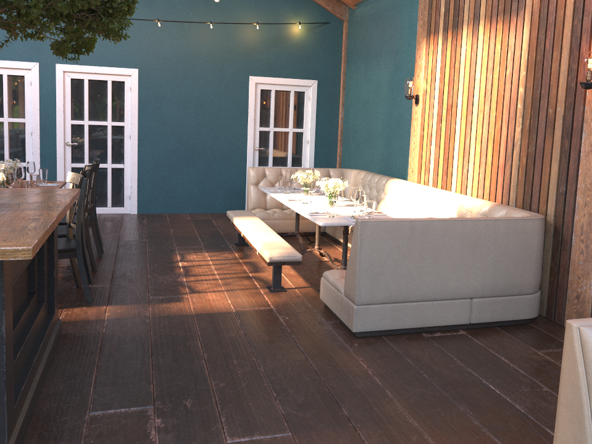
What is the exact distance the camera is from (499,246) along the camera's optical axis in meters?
4.14

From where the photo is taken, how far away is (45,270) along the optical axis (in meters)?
3.49

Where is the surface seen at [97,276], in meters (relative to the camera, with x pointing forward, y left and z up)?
(5.19, 1.86, -0.51)

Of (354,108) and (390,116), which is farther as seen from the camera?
(354,108)

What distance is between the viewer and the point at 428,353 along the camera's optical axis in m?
3.76

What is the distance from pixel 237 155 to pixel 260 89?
44.3 inches

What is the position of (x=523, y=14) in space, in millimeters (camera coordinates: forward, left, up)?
(4633, -1984, 1811)

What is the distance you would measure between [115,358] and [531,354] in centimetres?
276

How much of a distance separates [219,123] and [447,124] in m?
3.97

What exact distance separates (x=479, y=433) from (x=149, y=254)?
419cm

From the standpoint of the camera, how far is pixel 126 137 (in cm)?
826

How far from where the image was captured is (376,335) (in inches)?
158

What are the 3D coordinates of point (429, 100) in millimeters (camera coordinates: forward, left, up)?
(6214, -1548, 1401)

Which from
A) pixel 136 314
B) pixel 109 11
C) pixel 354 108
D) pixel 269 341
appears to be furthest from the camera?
pixel 354 108

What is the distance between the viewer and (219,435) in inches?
107

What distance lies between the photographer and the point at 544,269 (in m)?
4.52

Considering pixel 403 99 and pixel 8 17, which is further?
pixel 403 99

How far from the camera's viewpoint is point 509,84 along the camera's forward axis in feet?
15.9

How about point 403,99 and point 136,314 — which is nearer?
point 136,314

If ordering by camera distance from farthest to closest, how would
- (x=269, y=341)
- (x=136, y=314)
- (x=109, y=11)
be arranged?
(x=136, y=314) > (x=269, y=341) > (x=109, y=11)

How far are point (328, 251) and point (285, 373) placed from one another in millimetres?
3238

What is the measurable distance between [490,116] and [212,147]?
472 cm

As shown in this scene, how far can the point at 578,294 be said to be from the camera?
4193mm
